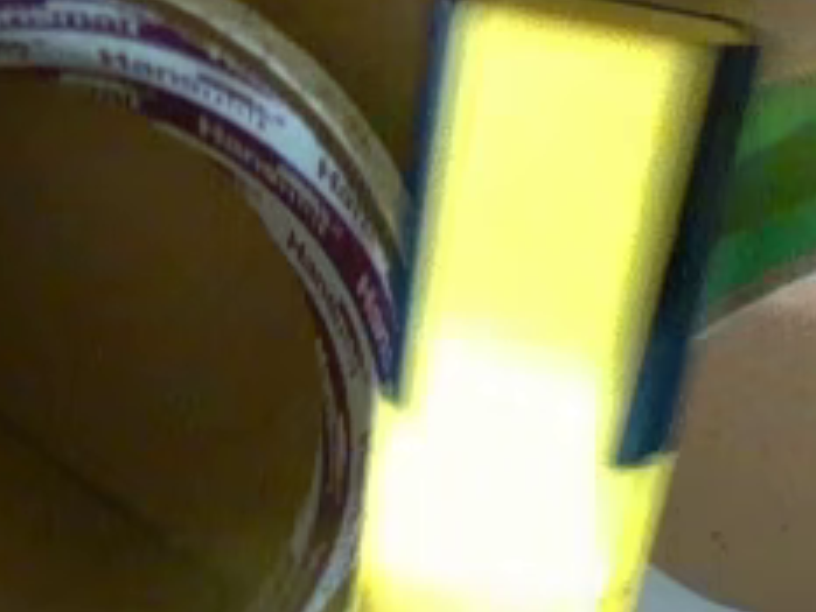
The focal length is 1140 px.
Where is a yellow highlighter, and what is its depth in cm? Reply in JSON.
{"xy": [590, 89], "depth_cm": 7.2}
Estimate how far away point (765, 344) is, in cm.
15.4
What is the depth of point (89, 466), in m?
0.17
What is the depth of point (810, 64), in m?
0.14
